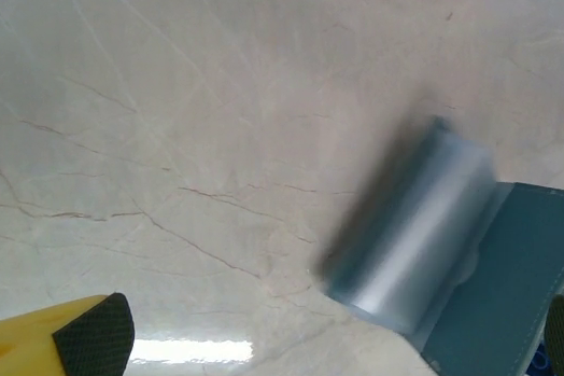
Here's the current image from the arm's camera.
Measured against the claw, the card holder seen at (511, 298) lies right.
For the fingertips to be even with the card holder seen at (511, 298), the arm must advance eight centimetres.
